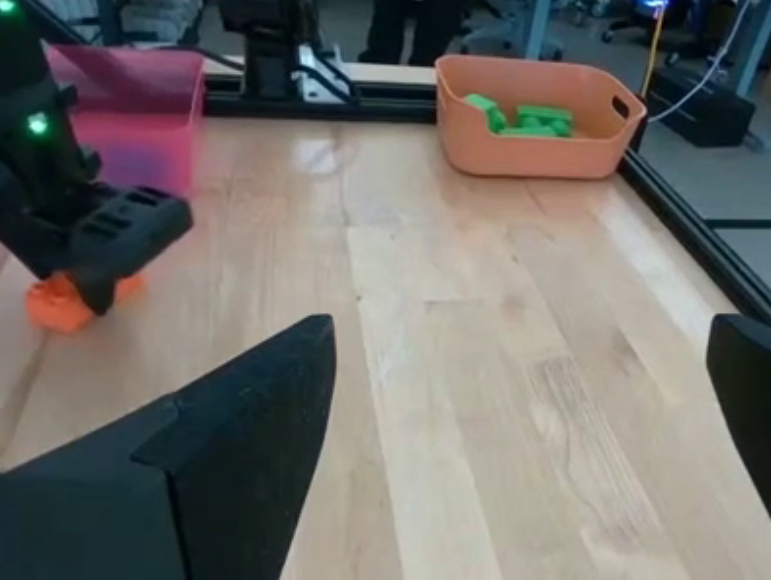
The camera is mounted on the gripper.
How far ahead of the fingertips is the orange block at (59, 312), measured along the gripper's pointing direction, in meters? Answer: 0.237 m
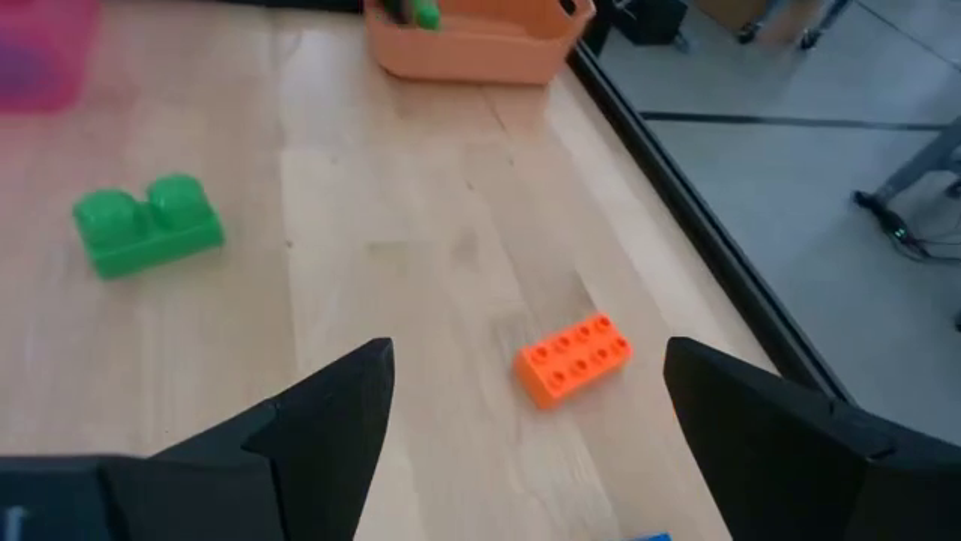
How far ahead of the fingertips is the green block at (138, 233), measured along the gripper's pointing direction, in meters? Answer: 0.144 m
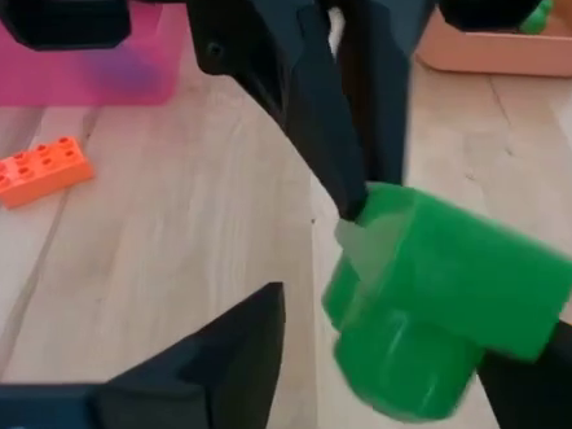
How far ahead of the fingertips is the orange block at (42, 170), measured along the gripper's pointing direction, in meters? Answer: 0.203 m
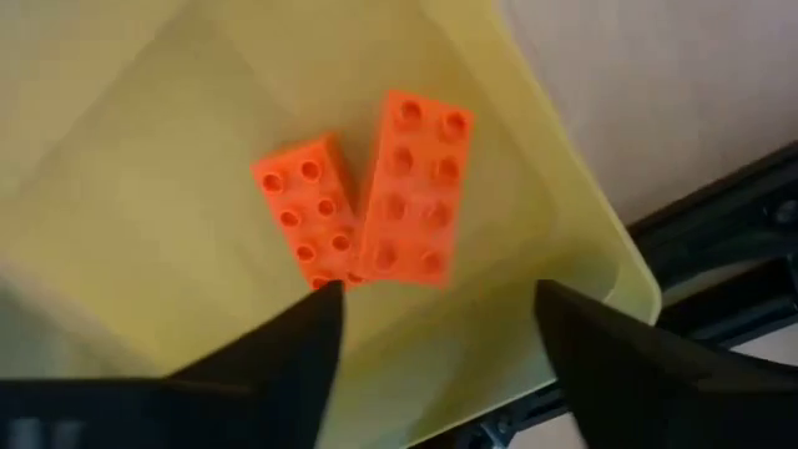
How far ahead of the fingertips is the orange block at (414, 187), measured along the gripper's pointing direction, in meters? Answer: 0.044 m
